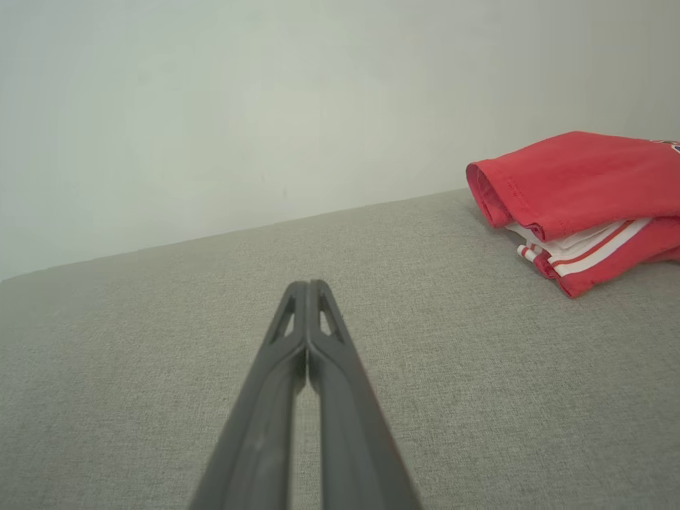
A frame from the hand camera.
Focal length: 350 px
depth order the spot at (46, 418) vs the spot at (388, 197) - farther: the spot at (388, 197)
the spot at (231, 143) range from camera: 25 inches
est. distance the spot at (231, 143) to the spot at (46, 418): 20 inches
